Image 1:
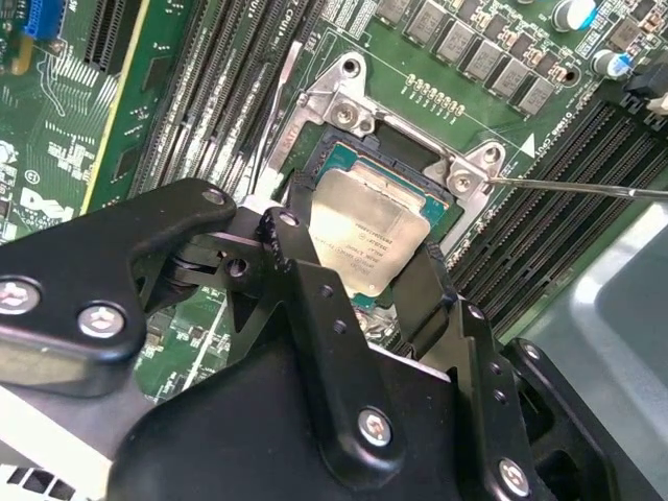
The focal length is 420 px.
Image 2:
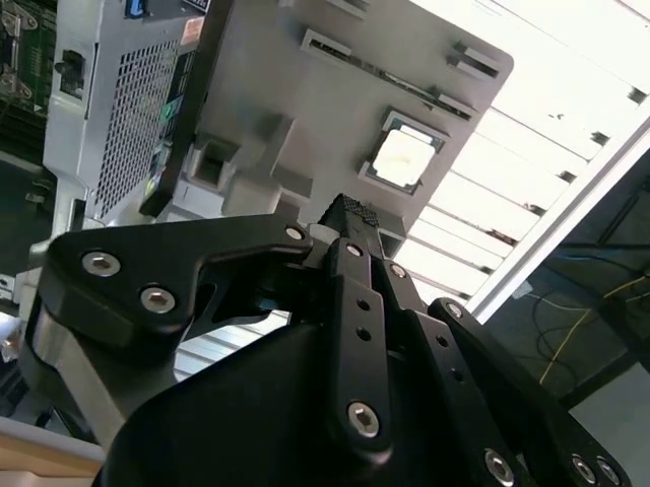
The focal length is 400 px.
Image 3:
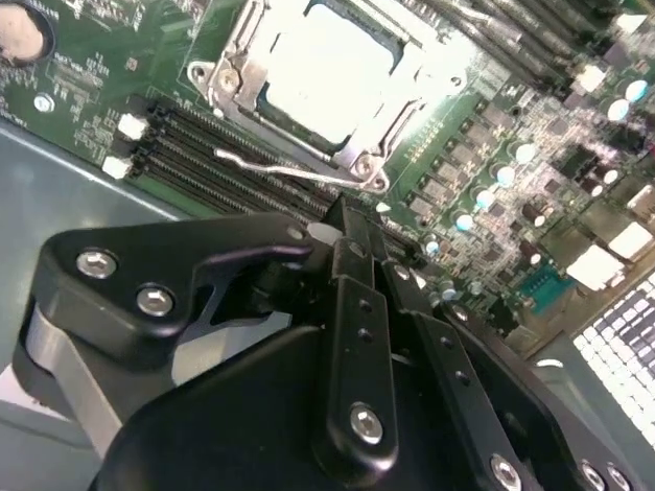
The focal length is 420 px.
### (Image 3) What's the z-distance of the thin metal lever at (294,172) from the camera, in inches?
7.7 inches.

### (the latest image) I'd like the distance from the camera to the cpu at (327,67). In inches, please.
6.6 inches.

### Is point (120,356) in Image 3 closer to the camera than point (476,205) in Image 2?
Yes.

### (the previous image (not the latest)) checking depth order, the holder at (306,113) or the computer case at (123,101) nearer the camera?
The computer case.

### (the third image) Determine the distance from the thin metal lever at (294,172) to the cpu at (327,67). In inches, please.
2.0 inches.

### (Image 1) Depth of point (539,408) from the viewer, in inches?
4.1 inches.

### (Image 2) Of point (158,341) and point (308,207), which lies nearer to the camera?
Point (158,341).

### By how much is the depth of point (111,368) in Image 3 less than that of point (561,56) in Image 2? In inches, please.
9.7 inches.

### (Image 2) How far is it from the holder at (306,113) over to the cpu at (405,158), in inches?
3.7 inches.

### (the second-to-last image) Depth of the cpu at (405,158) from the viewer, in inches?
13.5 inches.

